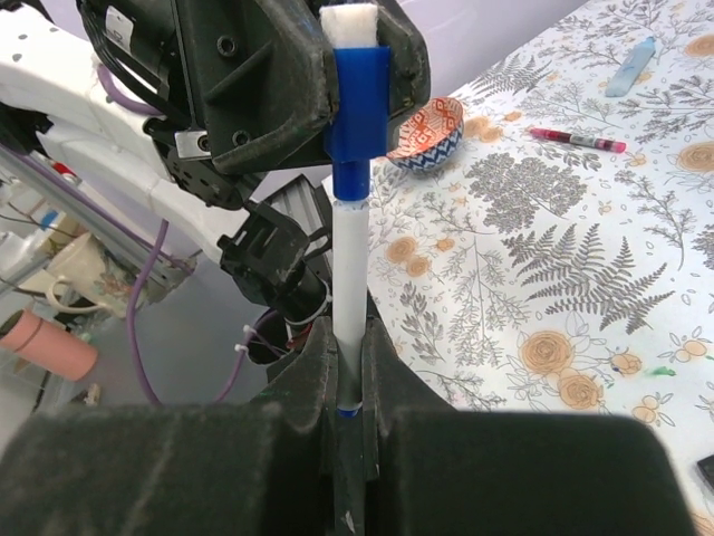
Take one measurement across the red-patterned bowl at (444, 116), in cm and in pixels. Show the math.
Real span ≈ 11.2 cm
Opposite edges: (400, 167), (461, 105)
Span in the image = √((461 − 400)² + (167 − 105)²) = 87 px
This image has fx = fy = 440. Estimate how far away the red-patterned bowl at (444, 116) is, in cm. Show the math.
Depth = focal length × real span ÷ span in the image = 440 × 11.2 ÷ 87 = 56.6 cm
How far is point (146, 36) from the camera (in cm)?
21.0
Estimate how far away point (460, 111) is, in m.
0.553
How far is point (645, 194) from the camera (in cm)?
39.9
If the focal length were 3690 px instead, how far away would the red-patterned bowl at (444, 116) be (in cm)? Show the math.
Depth = focal length × real span ÷ span in the image = 3690 × 11.2 ÷ 87 = 475.0 cm
